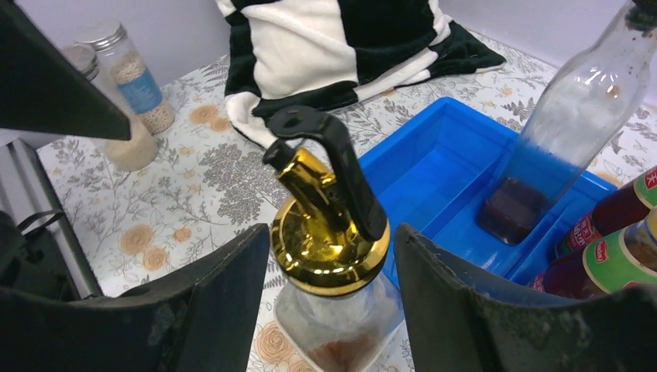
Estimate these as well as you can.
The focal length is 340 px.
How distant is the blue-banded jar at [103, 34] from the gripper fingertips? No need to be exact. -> ~16 inches
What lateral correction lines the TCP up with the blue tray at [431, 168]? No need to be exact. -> 5 inches to the right
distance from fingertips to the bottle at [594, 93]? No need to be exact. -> ~8 inches
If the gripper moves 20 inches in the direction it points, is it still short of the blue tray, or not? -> no
